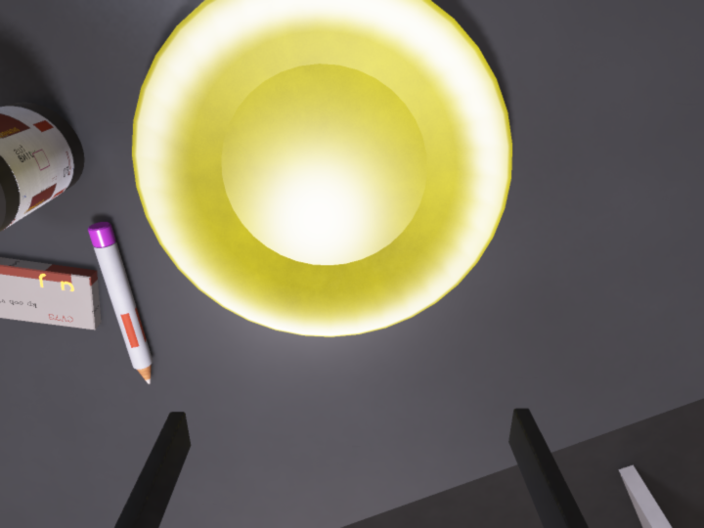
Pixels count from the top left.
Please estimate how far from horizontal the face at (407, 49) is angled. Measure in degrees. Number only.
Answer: 23
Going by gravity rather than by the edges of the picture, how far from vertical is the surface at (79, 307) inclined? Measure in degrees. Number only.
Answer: 90
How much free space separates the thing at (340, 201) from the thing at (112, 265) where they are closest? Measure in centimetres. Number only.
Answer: 3.8
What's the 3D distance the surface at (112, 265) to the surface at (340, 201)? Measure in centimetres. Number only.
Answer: 17.1
